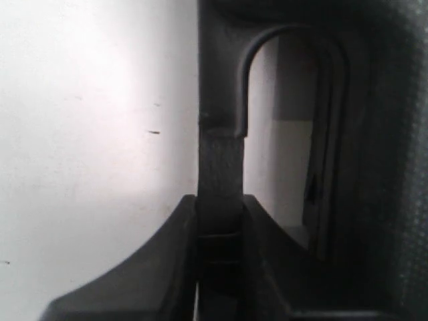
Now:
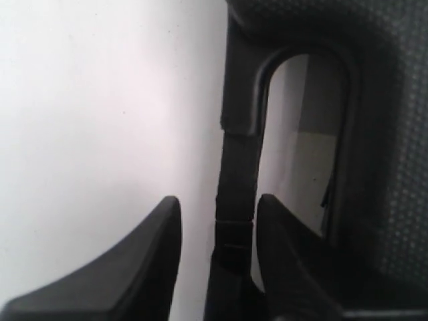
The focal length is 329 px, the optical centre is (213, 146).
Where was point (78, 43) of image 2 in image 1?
out of view
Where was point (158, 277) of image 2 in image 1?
on the gripper
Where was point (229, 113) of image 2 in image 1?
moved
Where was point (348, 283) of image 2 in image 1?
on the gripper
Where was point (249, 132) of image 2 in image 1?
moved
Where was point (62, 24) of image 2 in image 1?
out of view
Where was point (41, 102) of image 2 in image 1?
out of view
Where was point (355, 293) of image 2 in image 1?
on the gripper
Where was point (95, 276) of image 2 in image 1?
on the gripper
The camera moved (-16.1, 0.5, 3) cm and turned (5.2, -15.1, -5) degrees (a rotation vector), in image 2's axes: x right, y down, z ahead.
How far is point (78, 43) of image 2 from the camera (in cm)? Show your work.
Match in image 1: out of view, so can't triangulate
Estimated depth ≈ 15.1 cm
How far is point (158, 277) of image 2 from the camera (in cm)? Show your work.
Match in image 1: it moves with the camera, so can't triangulate
Estimated depth ≈ 8.1 cm
